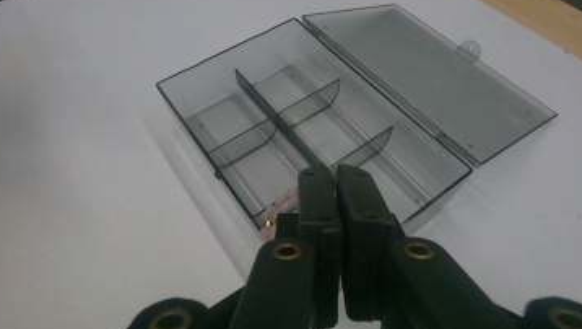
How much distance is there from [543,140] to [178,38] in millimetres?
334

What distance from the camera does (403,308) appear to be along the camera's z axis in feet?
0.21

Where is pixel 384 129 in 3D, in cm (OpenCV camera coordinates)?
(6.9, -2.6, 25.9)

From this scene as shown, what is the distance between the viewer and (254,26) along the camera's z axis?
356mm

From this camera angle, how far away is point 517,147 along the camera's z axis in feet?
0.88

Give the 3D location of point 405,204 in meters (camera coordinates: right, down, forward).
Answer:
(0.079, 0.027, 0.242)

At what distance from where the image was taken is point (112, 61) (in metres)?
0.34

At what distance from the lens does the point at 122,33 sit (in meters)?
0.36

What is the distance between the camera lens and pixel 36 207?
0.829ft

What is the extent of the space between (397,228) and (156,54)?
1.066ft

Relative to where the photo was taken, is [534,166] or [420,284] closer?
[420,284]

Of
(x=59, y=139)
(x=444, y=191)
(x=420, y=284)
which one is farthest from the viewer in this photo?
(x=59, y=139)

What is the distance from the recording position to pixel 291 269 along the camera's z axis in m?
0.07

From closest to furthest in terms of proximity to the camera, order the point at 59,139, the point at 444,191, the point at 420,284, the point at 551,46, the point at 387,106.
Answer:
the point at 420,284, the point at 444,191, the point at 387,106, the point at 59,139, the point at 551,46

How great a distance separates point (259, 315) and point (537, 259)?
23.5 centimetres

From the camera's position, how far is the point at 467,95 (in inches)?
11.58

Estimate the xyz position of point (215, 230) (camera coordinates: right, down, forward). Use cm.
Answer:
(-5.1, 4.5, 23.9)

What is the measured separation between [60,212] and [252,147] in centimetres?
14.4

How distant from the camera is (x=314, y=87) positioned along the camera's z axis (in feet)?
1.00

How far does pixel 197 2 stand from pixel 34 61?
16.8cm

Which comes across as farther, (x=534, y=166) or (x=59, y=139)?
(x=59, y=139)

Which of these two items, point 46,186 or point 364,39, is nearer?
point 46,186

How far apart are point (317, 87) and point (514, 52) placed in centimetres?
18.5
